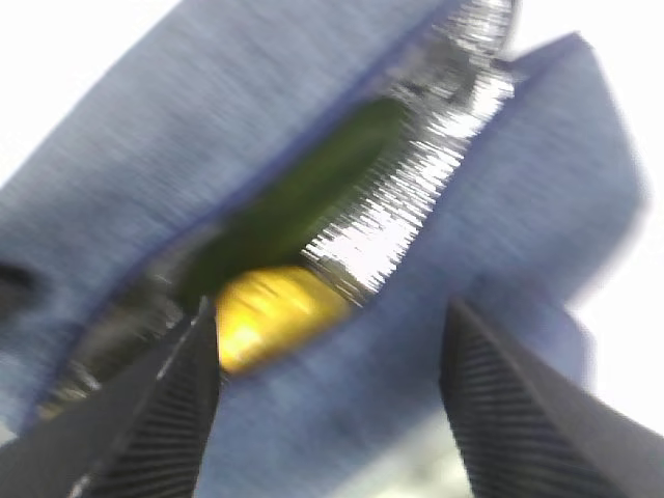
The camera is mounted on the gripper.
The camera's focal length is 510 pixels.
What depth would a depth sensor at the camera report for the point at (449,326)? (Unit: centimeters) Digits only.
11.5
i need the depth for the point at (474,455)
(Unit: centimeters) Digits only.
10.0
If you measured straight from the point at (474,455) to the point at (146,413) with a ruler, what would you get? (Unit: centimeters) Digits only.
6.2
